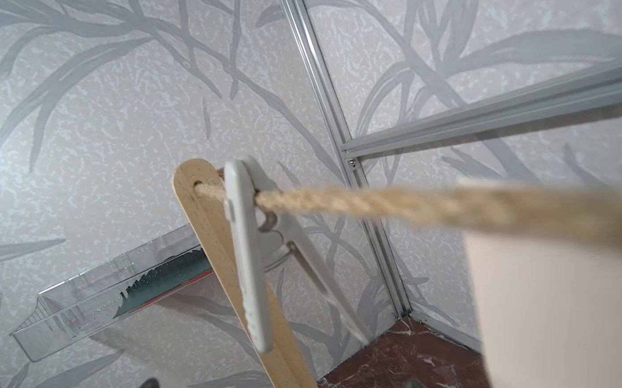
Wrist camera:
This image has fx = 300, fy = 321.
<question>Distance from the spot at (4, 246) to the spot at (584, 89), in millimetres?</question>
<answer>approx. 797 millimetres</answer>
<question>In this picture, how far from the camera is the spot at (185, 170), in millimetres?</question>
<answer>approx. 165 millimetres</answer>
<question>the depth at the spot at (88, 105), in millimetres?</question>
<answer>approx. 504 millimetres</answer>
<question>Distance of the spot at (342, 37) from the lens, in millimetres?</question>
<answer>approx. 585 millimetres</answer>
<question>distance camera the spot at (402, 295)
Report lengths in millimetres.</question>
<answer>approx. 741 millimetres</answer>
<question>Depth check: which is nearer the camera, the spot at (584, 89) or the spot at (4, 246)?</question>
<answer>the spot at (584, 89)</answer>
